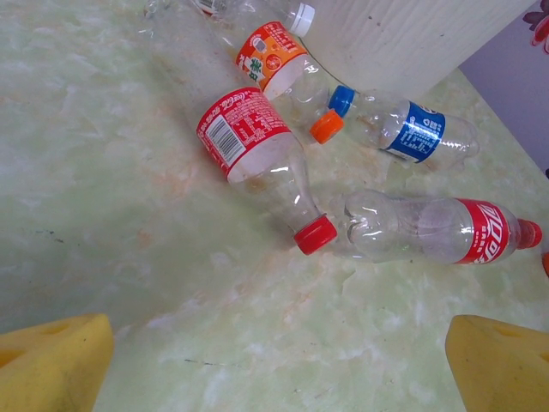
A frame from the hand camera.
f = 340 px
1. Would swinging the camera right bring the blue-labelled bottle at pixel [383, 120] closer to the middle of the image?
Yes.
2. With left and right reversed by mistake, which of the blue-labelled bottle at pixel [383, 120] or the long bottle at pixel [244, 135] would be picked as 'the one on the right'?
The long bottle.
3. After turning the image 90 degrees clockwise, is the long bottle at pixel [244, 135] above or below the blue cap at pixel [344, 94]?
Above.
